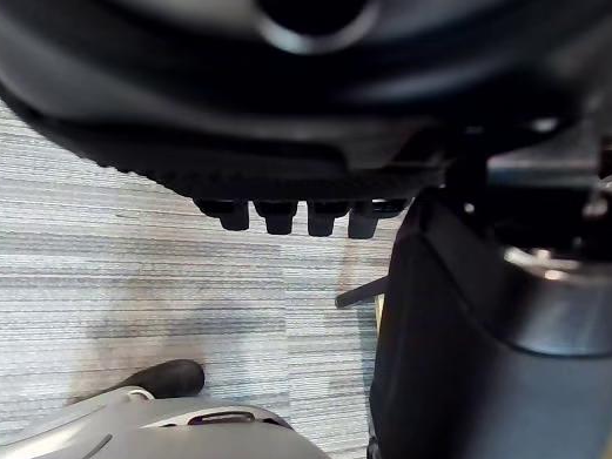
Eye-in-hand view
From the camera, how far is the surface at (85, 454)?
Somewhere near 11.0 centimeters.
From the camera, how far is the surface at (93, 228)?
Somewhere near 49.0 centimeters.
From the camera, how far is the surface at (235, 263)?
Somewhere near 54.3 centimeters.
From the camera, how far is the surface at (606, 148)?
Somewhere near 4.9 centimeters.
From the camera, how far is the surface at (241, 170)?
Somewhere near 6.4 centimeters.
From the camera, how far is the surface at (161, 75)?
Somewhere near 4.6 centimeters.
